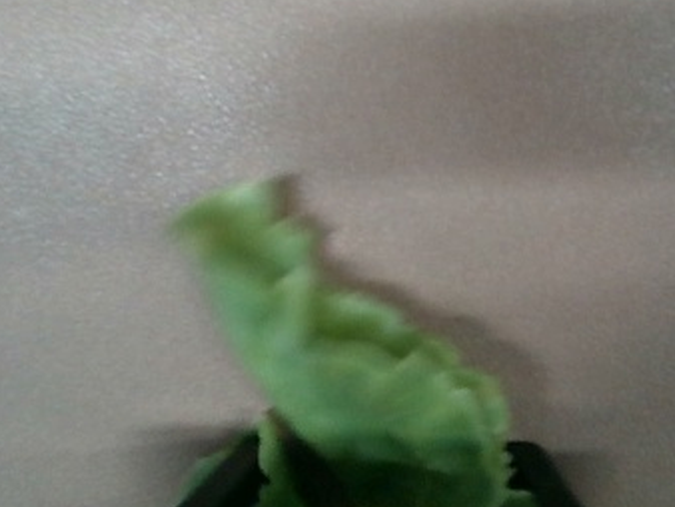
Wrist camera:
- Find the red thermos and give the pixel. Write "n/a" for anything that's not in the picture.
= n/a
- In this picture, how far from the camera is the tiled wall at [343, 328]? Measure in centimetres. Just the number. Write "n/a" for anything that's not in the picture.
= n/a
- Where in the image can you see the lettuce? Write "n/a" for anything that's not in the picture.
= [364, 488]
